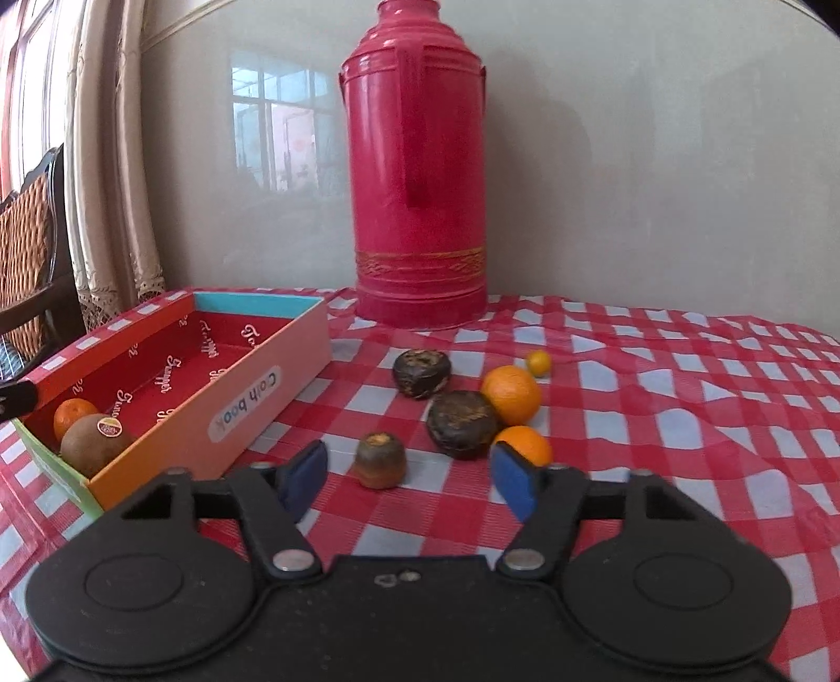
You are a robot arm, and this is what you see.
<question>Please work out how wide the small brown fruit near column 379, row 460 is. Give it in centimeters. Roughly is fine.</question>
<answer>Close to 3 cm.</answer>
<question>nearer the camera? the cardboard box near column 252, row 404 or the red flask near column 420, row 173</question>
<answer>Looks like the cardboard box.</answer>
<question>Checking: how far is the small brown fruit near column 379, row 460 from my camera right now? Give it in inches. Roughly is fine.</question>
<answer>Its depth is about 8 in.</answer>
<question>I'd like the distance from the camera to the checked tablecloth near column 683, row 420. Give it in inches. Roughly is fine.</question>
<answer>Estimated at 9 in.</answer>
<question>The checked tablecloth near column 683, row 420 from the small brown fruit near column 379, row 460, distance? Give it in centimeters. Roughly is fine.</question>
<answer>Straight line: 21 cm.</answer>
